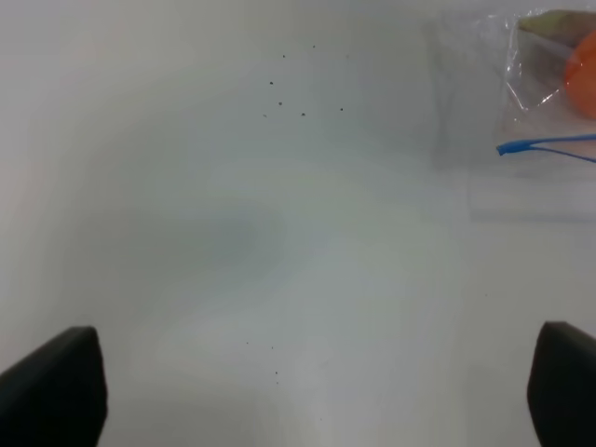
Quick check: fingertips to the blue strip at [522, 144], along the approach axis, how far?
14.1 inches
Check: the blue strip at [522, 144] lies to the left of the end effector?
Nope
